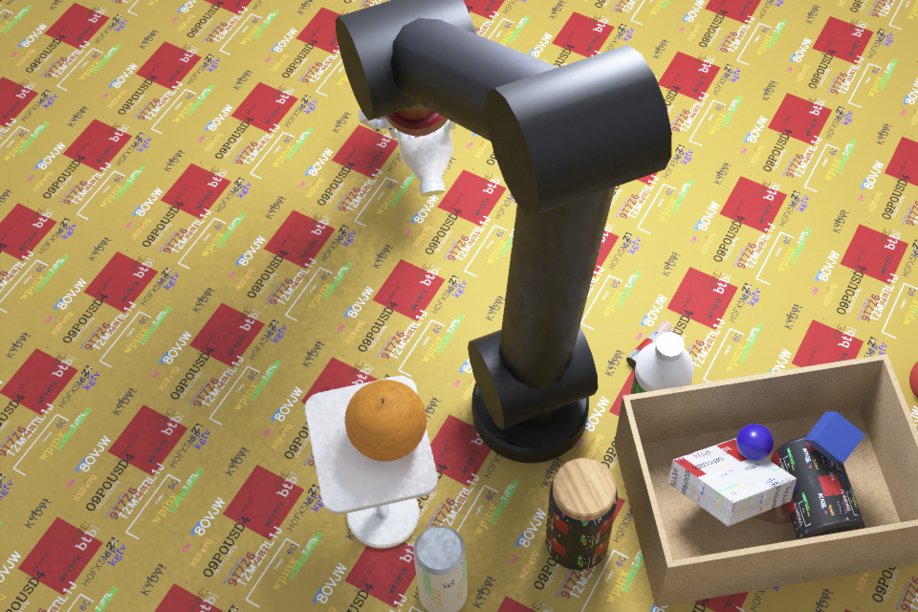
Can I get the width of the box at (731, 482)? Round it.
Something like 0.1 meters.
How far is the box at (731, 482) from me, looking through this camera? Round it.
It's roughly 1.4 meters from the lens.
For a 0.02 meters opening, is the block at (834, 437) narrow enough?
no
